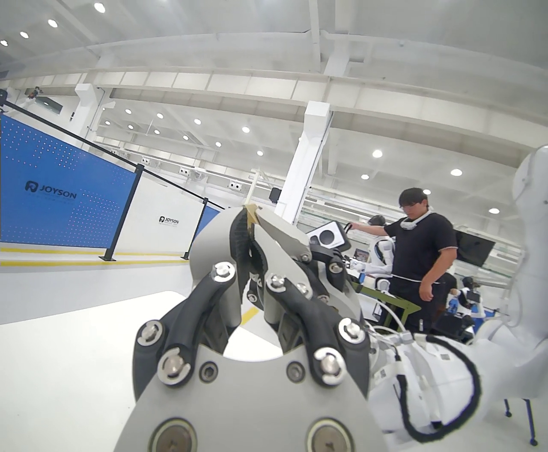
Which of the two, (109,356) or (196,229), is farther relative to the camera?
(196,229)

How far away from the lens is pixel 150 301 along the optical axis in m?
0.58

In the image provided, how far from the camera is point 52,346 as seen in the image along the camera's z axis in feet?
1.02

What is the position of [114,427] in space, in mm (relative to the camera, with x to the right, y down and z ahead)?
(-187, 259, 238)

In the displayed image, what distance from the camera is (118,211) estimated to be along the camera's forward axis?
7.421 ft

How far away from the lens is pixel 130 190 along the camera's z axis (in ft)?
7.58

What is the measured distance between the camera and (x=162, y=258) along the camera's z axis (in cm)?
307.2

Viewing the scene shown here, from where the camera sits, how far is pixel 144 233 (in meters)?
2.69

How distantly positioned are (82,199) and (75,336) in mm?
2095

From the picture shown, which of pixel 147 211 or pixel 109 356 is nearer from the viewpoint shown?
pixel 109 356

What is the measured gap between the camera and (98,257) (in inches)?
86.70

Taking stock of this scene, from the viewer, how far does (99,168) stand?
1935 millimetres

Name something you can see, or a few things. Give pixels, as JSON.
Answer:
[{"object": "key", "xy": [249, 212]}]

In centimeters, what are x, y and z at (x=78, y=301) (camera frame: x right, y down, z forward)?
(-128.1, 51.7, 138.1)

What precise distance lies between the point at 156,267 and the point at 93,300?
1.18m

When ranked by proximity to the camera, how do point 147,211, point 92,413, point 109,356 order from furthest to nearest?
point 147,211
point 109,356
point 92,413

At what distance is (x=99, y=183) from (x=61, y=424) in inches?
92.07

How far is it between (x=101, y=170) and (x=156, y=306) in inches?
80.45
